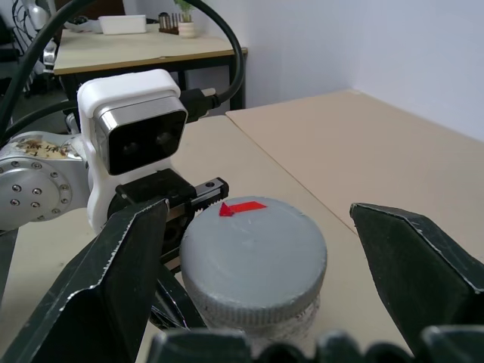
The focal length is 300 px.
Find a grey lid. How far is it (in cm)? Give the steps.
Location: (254, 264)
Edge pixels: (181, 261), (326, 261)
Size in the image = 326 − 181 = 145 px
Physical size ≈ 4.5 cm
Depth = focal length × physical size / size in the image = 300 × 4.5 / 145 = 9.3 cm
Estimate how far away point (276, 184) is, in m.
0.47
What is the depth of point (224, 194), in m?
0.19
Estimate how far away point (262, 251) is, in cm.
9.1
